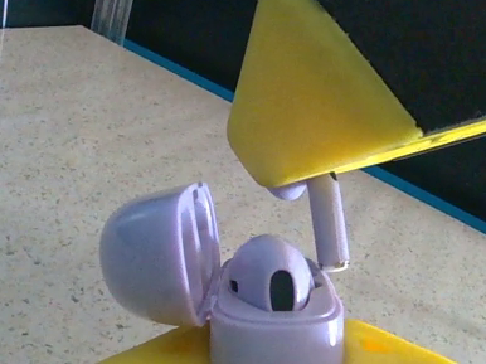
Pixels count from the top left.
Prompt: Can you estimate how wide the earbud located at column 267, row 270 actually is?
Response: 0.012 metres

